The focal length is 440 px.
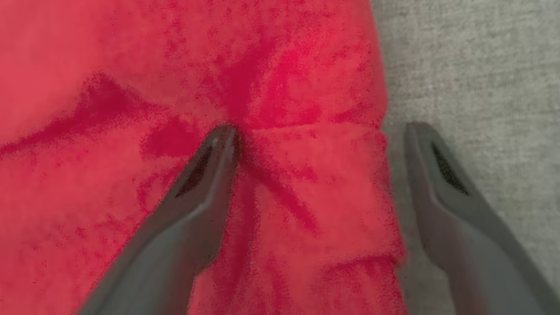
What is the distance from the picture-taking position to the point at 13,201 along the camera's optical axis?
0.399ft

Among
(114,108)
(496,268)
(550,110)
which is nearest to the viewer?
(496,268)

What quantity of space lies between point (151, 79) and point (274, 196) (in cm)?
4.0

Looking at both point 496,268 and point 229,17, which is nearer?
point 496,268

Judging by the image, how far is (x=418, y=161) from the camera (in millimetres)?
92

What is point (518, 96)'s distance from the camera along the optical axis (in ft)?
0.310

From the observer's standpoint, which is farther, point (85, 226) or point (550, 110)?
point (85, 226)

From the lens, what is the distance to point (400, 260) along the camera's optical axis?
9.6cm

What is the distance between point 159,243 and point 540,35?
90mm

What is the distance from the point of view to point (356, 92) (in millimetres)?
98

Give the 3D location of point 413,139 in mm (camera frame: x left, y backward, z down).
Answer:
(-30, -97, -4)

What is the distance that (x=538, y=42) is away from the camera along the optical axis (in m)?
0.093

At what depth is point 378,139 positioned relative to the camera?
0.098 metres

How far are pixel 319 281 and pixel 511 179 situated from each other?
0.152ft

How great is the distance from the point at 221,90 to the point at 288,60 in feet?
0.060

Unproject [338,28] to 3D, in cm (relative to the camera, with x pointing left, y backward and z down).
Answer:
(-1.4, -9.9, -3.0)

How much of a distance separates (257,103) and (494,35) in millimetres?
58

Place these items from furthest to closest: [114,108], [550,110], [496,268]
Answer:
[114,108], [550,110], [496,268]

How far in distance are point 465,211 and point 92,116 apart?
8.9cm

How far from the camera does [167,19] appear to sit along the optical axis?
100 mm

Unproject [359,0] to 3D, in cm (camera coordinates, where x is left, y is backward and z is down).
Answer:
(-1.9, -9.9, -3.7)

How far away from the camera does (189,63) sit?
0.343 ft
